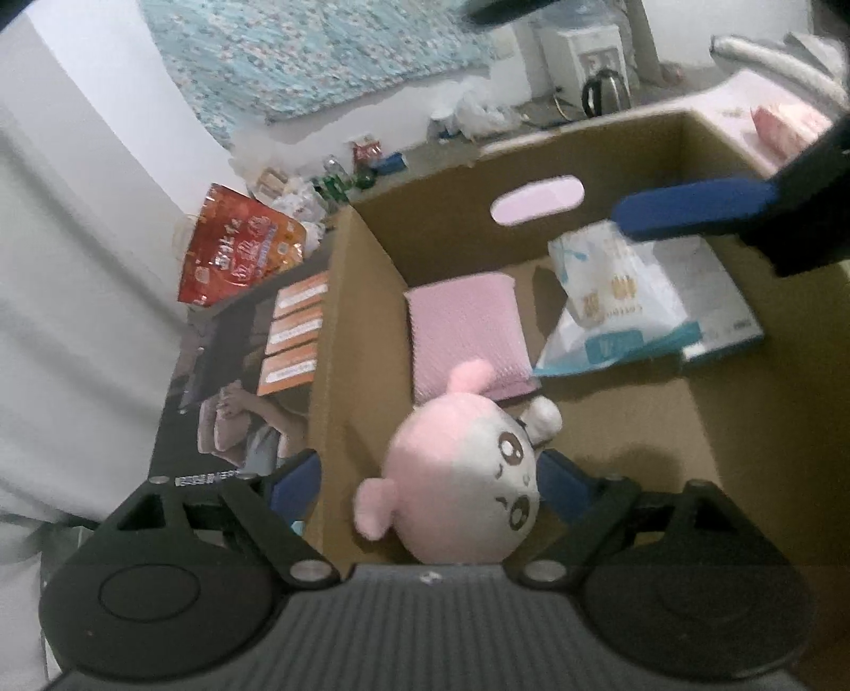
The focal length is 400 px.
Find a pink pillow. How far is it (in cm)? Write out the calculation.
Position in the image: (461, 320)
Edges: (413, 351), (521, 330)
Size in pixels = sqrt((521 - 413)**2 + (351 - 330)**2) = 110 px
Physical size ~ 8.0 cm
Depth = focal length * physical size / size in pixels = 400 * 8.0 / 110 = 29.1 cm
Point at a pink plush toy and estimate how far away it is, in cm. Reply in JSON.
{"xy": [456, 490], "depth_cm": 16.5}
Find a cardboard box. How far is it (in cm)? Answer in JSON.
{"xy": [757, 421], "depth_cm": 19.5}
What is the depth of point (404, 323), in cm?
31.5
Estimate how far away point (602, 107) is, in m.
1.139
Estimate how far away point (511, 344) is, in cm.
26.7
